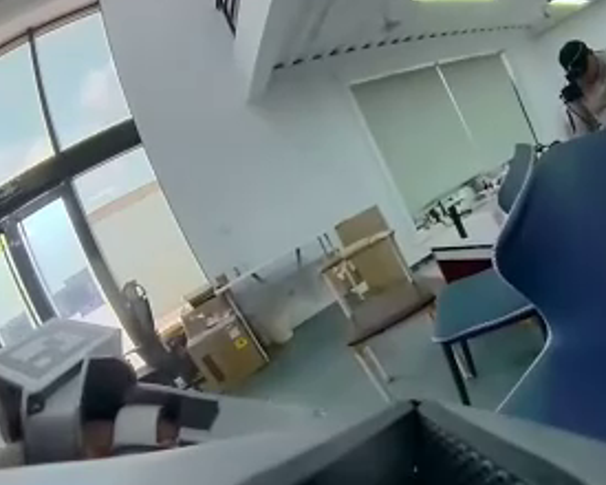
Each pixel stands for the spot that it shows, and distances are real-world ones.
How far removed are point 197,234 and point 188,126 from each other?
1.117m

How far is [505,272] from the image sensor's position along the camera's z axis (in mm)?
537

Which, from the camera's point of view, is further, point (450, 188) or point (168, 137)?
point (450, 188)

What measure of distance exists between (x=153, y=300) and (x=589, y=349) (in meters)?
3.796

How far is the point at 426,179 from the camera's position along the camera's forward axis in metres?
4.120

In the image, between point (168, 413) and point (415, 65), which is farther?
point (415, 65)

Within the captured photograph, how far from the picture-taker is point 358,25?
10.607 ft

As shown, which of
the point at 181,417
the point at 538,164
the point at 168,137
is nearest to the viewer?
the point at 181,417

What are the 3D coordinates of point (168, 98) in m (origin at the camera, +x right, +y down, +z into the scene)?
(-1.478, -1.485, 3.480)

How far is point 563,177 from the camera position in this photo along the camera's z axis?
430mm

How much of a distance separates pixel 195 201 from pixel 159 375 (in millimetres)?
1678

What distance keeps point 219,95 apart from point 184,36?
83.0cm

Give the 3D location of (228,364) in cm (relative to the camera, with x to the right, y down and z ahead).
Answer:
(-63.8, 98.1, 273.4)

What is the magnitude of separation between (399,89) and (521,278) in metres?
4.241

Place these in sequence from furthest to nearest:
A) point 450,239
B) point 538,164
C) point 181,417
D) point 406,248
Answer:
point 406,248 > point 450,239 > point 538,164 > point 181,417

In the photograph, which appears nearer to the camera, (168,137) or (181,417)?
(181,417)

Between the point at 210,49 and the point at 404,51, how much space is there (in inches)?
98.16

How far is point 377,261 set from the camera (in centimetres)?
366.1

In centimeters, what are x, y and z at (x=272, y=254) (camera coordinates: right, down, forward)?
(-32.8, 12.7, 362.2)

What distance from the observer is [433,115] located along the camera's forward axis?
4196mm

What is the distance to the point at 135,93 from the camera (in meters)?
3.430

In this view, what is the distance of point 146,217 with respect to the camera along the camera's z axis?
11.851ft

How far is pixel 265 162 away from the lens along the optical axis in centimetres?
365.8
